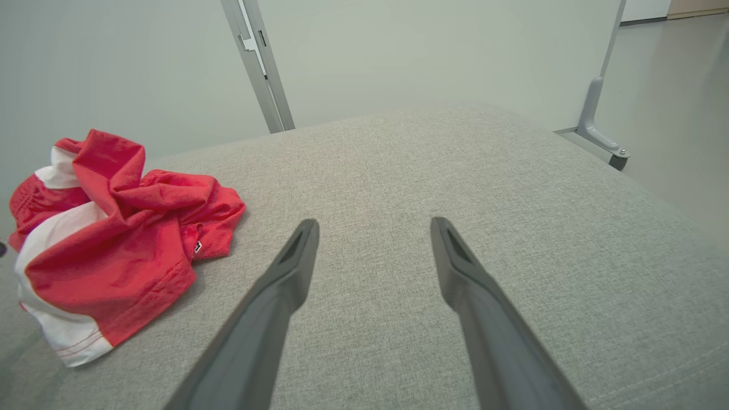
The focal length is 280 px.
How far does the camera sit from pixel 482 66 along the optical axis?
79.6 cm

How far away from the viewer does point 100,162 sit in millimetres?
223

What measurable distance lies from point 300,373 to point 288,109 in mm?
737

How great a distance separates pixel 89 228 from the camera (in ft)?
0.612

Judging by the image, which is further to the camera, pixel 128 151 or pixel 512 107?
pixel 512 107

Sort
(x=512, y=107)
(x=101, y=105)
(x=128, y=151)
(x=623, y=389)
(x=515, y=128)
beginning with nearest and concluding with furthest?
(x=623, y=389) < (x=128, y=151) < (x=515, y=128) < (x=101, y=105) < (x=512, y=107)

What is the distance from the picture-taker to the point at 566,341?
17.1cm

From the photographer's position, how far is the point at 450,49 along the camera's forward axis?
0.756m

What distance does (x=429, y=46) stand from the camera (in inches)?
29.30

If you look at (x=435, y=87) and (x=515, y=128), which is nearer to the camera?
(x=515, y=128)

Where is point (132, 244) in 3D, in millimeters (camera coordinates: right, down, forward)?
(-172, 30, 204)

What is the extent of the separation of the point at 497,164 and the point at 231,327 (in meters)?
0.314

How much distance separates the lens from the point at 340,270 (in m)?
0.224

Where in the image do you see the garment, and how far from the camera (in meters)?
(126,238), 0.205 meters

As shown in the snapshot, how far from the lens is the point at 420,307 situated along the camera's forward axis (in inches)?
7.71

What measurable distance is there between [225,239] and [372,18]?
0.676m

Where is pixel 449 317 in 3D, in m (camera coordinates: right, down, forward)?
(0.059, 0.077, 0.190)

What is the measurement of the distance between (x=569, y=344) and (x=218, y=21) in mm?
831
